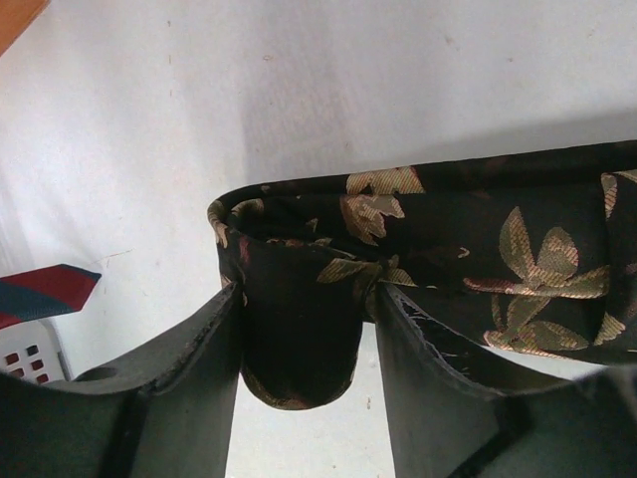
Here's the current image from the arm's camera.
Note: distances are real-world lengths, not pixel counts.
How far is the spot at (633, 89) to the spot at (496, 95)? No need to be exact. Answer in a sentence. -> The estimated distance from the spot at (496, 95) to the spot at (633, 89) is 3 cm.
Can you measure the spot at (352, 60) to the spot at (442, 269)? No need to be exact. Answer in a sentence. -> The vector from the spot at (352, 60) to the spot at (442, 269) has a length of 8 cm.
Need the closer of the spot at (399, 210) and the spot at (633, 89) to the camera. Answer in a sentence. -> Between the spot at (399, 210) and the spot at (633, 89), the one more in the foreground is the spot at (633, 89).
Distance of the spot at (386, 233) from camera < 10 cm? Return a boolean. -> False
Let me know whether the spot at (352, 60) is farther from the camera than 10 cm. Return a boolean. -> True
